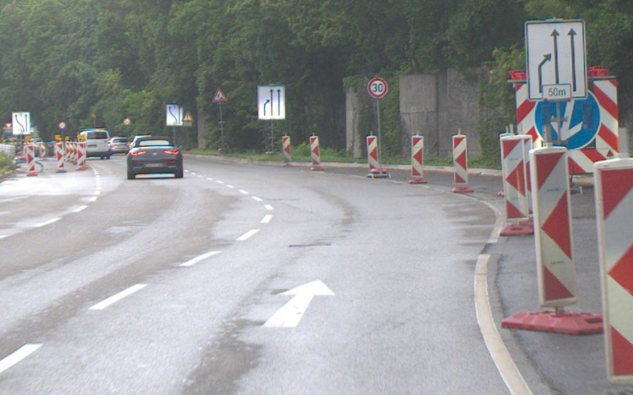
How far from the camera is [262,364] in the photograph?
13.4m

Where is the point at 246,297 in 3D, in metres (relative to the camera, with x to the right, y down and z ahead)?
(-0.58, 0.82, 18.60)

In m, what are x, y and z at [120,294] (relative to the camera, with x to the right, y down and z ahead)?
(-1.68, 0.83, 19.30)

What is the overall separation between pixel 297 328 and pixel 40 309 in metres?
2.77

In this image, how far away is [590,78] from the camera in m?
45.8

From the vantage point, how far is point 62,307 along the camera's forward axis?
1786 centimetres

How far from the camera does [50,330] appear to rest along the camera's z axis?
15.8m

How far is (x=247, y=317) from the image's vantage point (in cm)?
1688

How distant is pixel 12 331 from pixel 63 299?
286 centimetres

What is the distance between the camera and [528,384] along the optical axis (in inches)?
493

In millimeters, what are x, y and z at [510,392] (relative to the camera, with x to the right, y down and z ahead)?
(1067, 1066, 12521)

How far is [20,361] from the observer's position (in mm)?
13748

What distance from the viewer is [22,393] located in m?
12.0

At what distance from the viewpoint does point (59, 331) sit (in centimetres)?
1566
